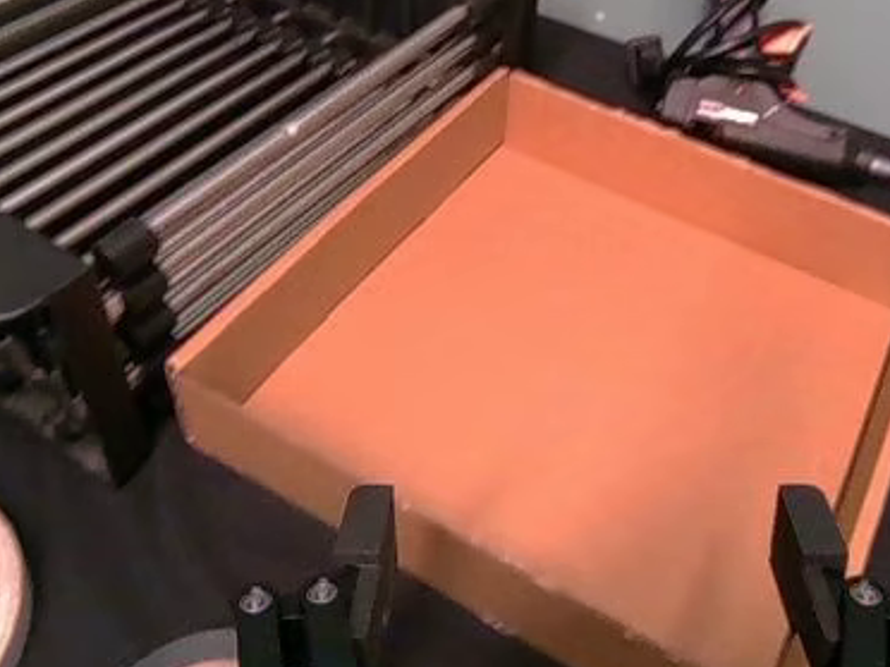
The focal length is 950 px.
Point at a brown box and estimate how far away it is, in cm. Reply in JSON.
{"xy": [577, 326], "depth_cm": 36.0}
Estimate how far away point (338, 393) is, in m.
0.325
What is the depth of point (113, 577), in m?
0.270
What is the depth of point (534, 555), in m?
0.287
